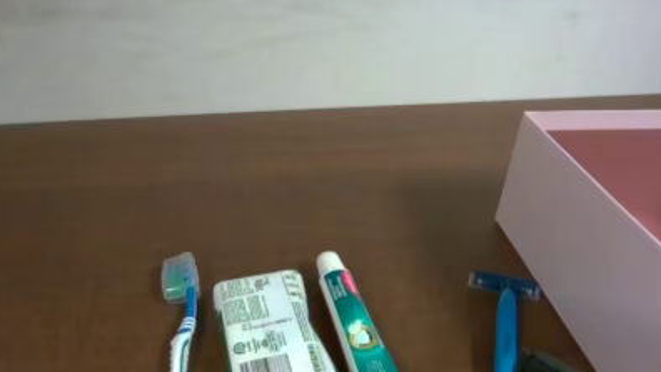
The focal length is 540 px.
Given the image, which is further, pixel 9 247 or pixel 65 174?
pixel 65 174

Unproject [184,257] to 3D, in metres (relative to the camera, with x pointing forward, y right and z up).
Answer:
(0.366, -0.102, -0.050)

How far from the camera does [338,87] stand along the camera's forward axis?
2.095ft

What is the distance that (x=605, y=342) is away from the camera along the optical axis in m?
0.33

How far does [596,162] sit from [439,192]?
12.0 cm

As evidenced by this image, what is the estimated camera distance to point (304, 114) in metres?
0.63

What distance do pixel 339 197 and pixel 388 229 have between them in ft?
0.19

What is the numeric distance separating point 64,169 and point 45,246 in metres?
0.13

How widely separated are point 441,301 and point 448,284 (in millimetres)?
19

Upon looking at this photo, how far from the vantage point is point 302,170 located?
0.52 metres

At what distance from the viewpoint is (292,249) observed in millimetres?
407

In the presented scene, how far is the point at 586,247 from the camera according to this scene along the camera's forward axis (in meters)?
0.34

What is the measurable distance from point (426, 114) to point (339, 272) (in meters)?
0.34

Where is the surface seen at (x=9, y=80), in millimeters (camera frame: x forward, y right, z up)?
(557, -355, 117)

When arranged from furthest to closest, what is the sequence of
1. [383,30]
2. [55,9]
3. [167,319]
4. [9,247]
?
[383,30] → [55,9] → [9,247] → [167,319]

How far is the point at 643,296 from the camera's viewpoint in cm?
29.7

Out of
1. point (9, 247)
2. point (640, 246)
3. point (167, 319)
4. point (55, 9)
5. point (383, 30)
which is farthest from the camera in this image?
point (383, 30)

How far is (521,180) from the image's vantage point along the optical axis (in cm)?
41.6

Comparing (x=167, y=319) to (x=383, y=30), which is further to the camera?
(x=383, y=30)

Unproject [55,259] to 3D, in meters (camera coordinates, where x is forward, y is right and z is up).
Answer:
(0.378, -0.204, -0.055)

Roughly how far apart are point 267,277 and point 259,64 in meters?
0.34

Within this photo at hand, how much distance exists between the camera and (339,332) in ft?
1.04

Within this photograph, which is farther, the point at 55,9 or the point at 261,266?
the point at 55,9
